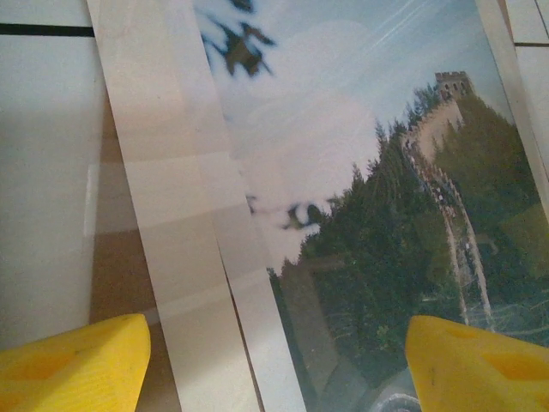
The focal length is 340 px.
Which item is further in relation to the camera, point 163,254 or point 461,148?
point 461,148

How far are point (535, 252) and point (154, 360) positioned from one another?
256mm

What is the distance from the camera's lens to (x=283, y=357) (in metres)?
0.13

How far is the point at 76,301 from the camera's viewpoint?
100 mm

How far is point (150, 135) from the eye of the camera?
120 millimetres

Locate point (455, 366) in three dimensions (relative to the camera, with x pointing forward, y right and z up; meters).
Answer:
(0.071, 0.039, -0.033)

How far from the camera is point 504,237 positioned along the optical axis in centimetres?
22.0

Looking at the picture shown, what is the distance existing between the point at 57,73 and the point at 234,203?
73 mm

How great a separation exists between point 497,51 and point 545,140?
8.4cm

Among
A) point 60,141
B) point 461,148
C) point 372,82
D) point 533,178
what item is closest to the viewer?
point 60,141

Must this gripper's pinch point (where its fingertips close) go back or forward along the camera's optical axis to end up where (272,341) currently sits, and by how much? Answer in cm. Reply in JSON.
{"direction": "forward", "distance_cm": 3.3}

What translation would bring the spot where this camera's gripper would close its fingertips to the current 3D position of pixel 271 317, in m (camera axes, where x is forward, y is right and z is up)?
(0.035, -0.002, -0.007)

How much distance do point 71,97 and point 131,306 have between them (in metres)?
0.07

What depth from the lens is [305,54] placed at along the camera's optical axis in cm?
16.5

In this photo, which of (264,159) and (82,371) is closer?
(82,371)

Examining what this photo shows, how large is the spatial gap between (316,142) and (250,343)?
9.1 cm

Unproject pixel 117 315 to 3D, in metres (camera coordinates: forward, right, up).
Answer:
(0.104, -0.048, -0.033)

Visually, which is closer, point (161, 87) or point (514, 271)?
point (161, 87)

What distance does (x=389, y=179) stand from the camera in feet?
0.58

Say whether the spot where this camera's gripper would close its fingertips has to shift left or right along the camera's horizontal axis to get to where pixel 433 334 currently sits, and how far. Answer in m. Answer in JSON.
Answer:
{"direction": "right", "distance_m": 0.037}

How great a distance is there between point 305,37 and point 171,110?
84 millimetres

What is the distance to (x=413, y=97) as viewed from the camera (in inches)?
7.93

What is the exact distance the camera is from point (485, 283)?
0.20 m

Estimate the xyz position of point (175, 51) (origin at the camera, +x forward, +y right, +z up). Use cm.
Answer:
(13.2, -3.8, 6.1)

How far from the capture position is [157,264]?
113 millimetres

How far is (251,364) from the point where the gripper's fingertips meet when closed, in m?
0.04

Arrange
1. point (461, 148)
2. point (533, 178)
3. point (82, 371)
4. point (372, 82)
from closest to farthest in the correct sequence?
point (82, 371) → point (372, 82) → point (461, 148) → point (533, 178)
